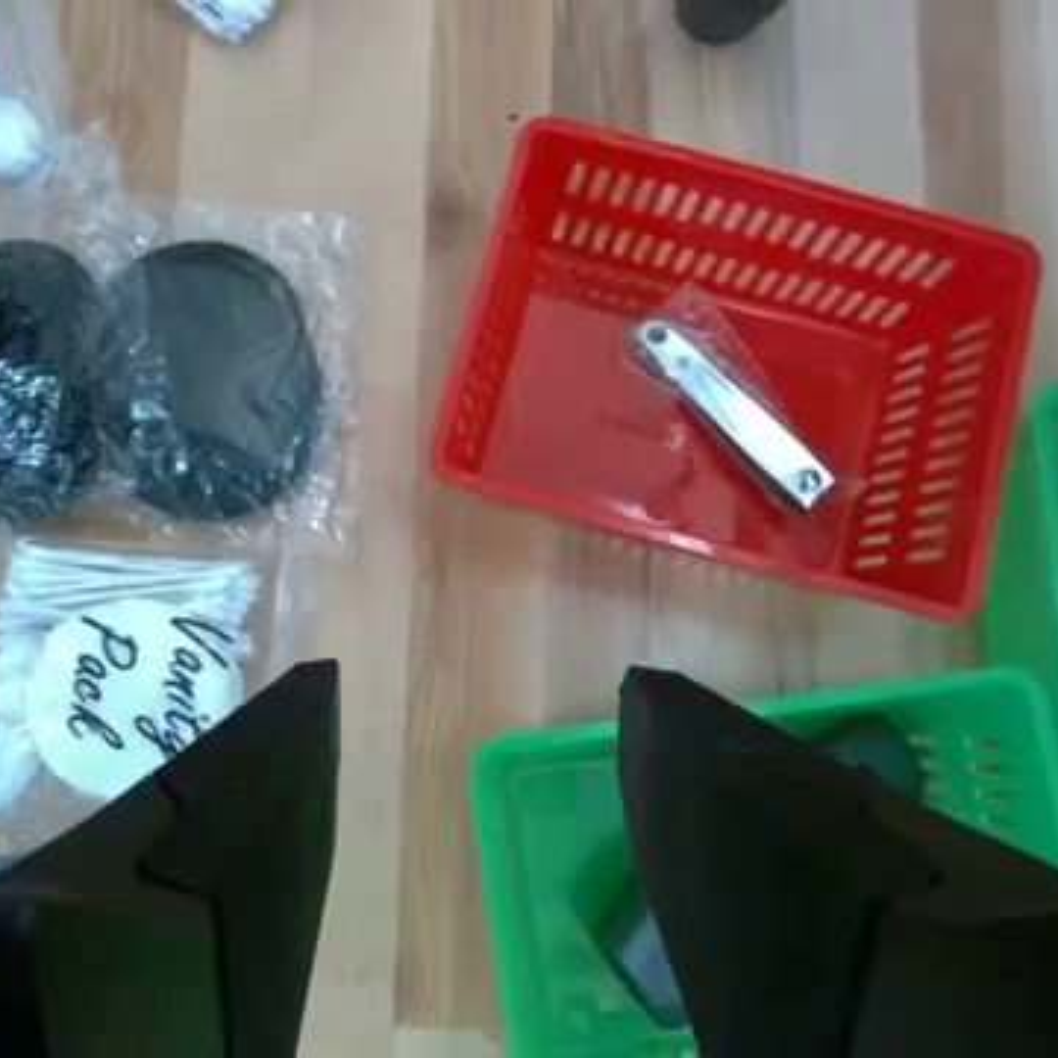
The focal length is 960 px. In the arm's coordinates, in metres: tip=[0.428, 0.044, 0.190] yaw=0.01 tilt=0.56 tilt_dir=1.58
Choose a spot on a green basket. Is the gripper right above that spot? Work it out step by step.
Green basket: pixel (559, 844)
Going straight down, the gripper lands at: (426, 716)
Offset right in the image ~ 0.041 m
Offset up in the image ~ -0.039 m
Image right, in the arm's axes = (cos(yaw), sin(yaw)) = (cos(0.01), sin(0.01)) = (1.000, 0.010)
Image up, in the arm's axes = (-sin(yaw), cos(yaw)) = (-0.010, 1.000)
Move = offset right * image right + offset up * image up = 0.041 * (1.000, 0.010) + (-0.039) * (-0.010, 1.000) = (0.041, -0.039) m
Goal = tip + move = (0.428, 0.044) + (0.041, -0.039) = (0.469, 0.005) m
Length of the move = sqrt(0.041**2 + (-0.039)**2) = 0.057 m
Lined up (within 0.02 m)? 0.057 >= 0.02, so no
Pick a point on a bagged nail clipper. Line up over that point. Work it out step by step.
Bagged nail clipper: pixel (736, 412)
Going straight down, the gripper lands at: (426, 716)
Offset right in the image ~ 0.100 m
Offset up in the image ~ 0.095 m
Image right, in the arm's axes = (cos(yaw), sin(yaw)) = (cos(0.01), sin(0.01)) = (1.000, 0.010)
Image up, in the arm's axes = (-sin(yaw), cos(yaw)) = (-0.010, 1.000)
Move = offset right * image right + offset up * image up = 0.100 * (1.000, 0.010) + 0.095 * (-0.010, 1.000) = (0.099, 0.096) m
Goal = tip + move = (0.428, 0.044) + (0.099, 0.096) = (0.527, 0.140) m
Length of the move = sqrt(0.099**2 + 0.096**2) = 0.138 m
Lined up already (within 0.02 m)? 0.138 >= 0.02, so no
